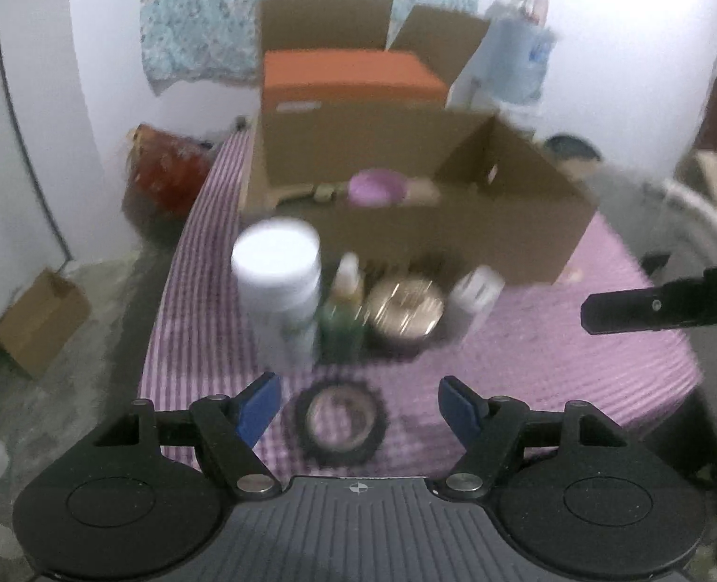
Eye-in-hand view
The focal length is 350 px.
**Question:** distance from camera to the green bottle? No need to be exact. Reply in plain English.
**Answer:** I'd estimate 226 mm.

**Question:** Please report the distance between the lens and the round gold-topped tin. No need to be exact. Reply in plain English.
**Answer:** Around 270 mm.

**Question:** How do the tall white-capped container and the point at (342, 377) compare, which is closer to the camera? Reply in plain English.
**Answer:** The tall white-capped container is in front.

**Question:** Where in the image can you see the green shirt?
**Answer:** I can't answer that: there isn't a green shirt in the photo.

**Question:** Please tell me the depth of the pink bowl as seen from the camera. No need to be exact. Reply in plain English.
**Answer:** 425 mm, roughly.

**Question:** i need the depth for the point at (460, 100)
No need to be exact. Reply in plain English.
**Answer:** Estimated at 1452 mm.

